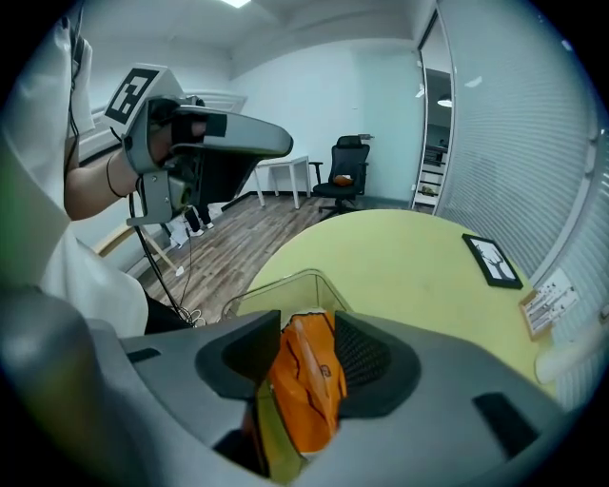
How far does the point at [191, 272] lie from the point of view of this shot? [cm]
It's about 137 centimeters away.
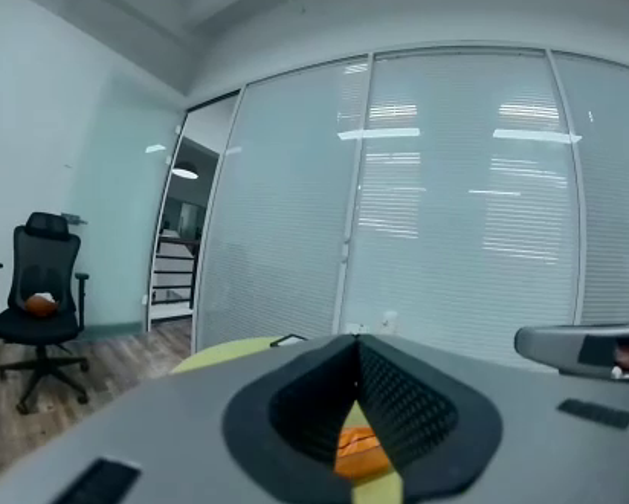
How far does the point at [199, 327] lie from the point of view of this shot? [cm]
It's about 164 centimeters away.
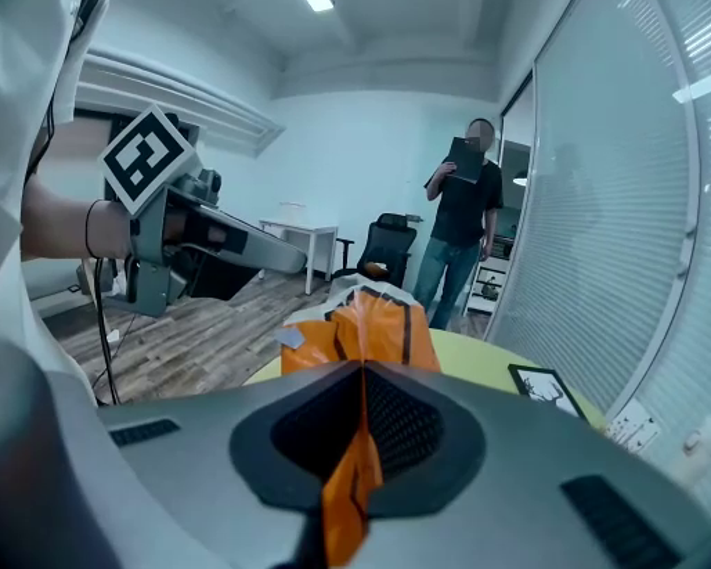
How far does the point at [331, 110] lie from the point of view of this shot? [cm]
It's about 203 centimeters away.
